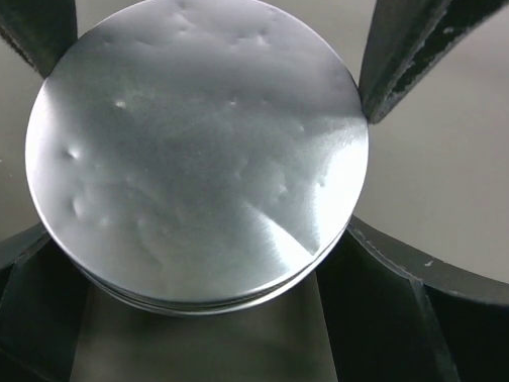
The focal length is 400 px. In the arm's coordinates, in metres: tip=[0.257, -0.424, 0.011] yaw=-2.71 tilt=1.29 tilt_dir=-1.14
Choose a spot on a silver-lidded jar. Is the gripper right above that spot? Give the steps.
Silver-lidded jar: pixel (197, 137)
Spot straight below the gripper: (206, 210)
Offset right in the image ~ 0.001 m
Offset up in the image ~ -0.003 m
Image right, in the arm's axes = (cos(yaw), sin(yaw)) = (cos(-2.71), sin(-2.71)) = (-0.908, -0.418)
Image up, in the arm's axes = (-sin(yaw), cos(yaw)) = (0.418, -0.908)
Move = offset right * image right + offset up * image up = 0.001 * (-0.908, -0.418) + (-0.003) * (0.418, -0.908) = (-0.002, 0.002) m
New position = tip + move = (0.257, -0.424) + (-0.002, 0.002) = (0.255, -0.422) m
Distance to move = sqrt((-0.002)**2 + 0.002**2) = 0.003 m
Lined up (within 0.02 m)? 0.003 < 0.02, so yes
